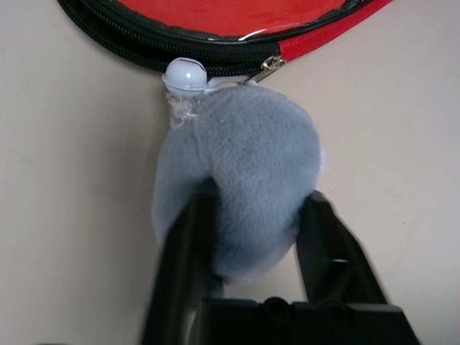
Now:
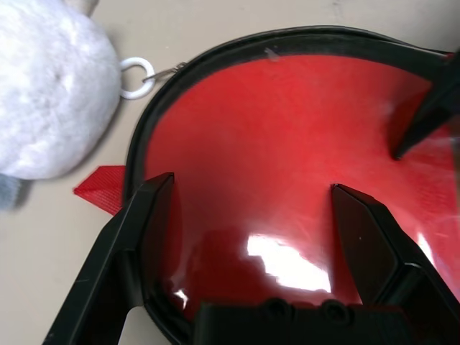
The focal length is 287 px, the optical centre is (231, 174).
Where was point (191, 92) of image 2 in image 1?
out of view
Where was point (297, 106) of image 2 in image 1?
out of view
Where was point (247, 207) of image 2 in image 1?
out of view
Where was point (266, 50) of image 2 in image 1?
out of view
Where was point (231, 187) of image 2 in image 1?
out of view
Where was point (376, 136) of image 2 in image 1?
out of view
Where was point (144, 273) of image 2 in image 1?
on the gripper
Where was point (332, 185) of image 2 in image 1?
out of view
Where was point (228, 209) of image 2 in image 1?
out of view
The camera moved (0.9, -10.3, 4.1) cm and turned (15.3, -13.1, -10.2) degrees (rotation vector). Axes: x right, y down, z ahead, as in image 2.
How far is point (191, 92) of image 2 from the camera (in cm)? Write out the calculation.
In image 1: out of view, so can't triangulate
Estimated depth ≈ 17.1 cm
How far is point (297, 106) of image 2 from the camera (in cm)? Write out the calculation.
In image 1: out of view, so can't triangulate
Estimated depth ≈ 16.3 cm
